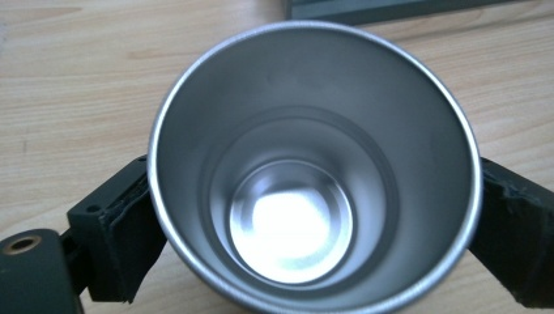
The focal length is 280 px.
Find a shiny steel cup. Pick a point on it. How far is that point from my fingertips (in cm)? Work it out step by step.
Where the fingertips would meet: pixel (302, 162), depth ≈ 11.2 cm
Shiny steel cup: pixel (289, 223), depth ≈ 12.9 cm
Forward = object depth - fingertip depth = 12.9 - 11.2 = 1.7 cm
Right of the fingertips ≈ -0.4 cm
Down from the fingertips ≈ 2.8 cm
Straight-line distance = √(forward² + right² + down²) = √(1.7² + (-0.4)² + 2.8²) = 3.3 cm
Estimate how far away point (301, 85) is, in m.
0.09
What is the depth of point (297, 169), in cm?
13.1
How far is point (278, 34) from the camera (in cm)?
8.0
